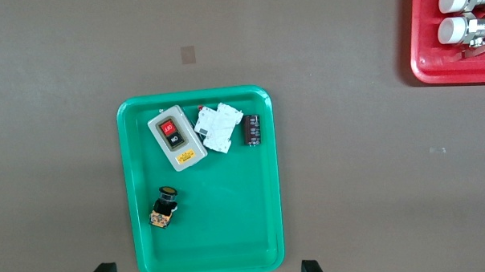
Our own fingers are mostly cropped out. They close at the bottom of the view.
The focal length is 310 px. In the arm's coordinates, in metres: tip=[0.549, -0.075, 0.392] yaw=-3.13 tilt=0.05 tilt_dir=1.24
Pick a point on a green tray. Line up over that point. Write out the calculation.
Green tray: pixel (213, 234)
Spot straight below the gripper: (228, 155)
Offset right in the picture ≈ -0.031 m
Offset up in the picture ≈ -0.147 m
Picture right, in the arm's axes = (cos(yaw), sin(yaw)) = (cos(-3.13), sin(-3.13)) = (-1.000, -0.012)
Picture up, in the arm's axes = (-sin(yaw), cos(yaw)) = (0.012, -1.000)
Move = offset right × picture right + offset up × picture up = -0.031 × (-1.000, -0.012) + (-0.147) × (0.012, -1.000) = (0.029, 0.147) m
New position = tip + move = (0.549, -0.075) + (0.029, 0.147) = (0.578, 0.072) m
Distance to move = √(0.029² + 0.147²) = 0.150 m
Lined up before the move (within 0.02 m)? 0.150 ≥ 0.02, so no
